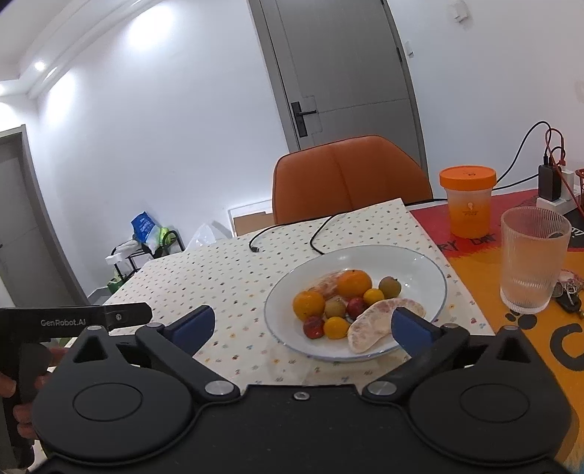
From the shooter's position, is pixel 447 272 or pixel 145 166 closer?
pixel 447 272

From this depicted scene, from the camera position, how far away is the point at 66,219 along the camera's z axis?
210.1 centimetres

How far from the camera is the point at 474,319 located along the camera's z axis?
23.8 centimetres

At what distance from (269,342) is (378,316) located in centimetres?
13.0

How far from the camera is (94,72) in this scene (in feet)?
5.102

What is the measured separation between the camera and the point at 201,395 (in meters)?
0.053

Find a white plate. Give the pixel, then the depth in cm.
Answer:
(416,264), 32.1 cm

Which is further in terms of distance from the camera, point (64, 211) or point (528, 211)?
point (64, 211)

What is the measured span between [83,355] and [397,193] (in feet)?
2.691

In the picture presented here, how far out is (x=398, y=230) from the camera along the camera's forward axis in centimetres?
48.9

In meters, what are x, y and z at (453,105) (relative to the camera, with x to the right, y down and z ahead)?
(0.766, -0.641, 1.059)

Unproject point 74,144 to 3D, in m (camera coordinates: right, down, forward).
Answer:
(-1.954, -0.833, 1.803)

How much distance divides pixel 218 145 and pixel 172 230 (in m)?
0.764

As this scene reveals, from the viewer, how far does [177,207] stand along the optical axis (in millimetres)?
1973

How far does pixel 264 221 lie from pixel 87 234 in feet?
5.939

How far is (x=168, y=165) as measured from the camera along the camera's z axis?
1.850 meters

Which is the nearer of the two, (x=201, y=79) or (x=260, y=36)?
(x=260, y=36)

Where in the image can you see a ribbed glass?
(533, 260)

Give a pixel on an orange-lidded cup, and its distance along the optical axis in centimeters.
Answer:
(468, 201), 37.1 centimeters

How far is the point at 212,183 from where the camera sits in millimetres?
1883
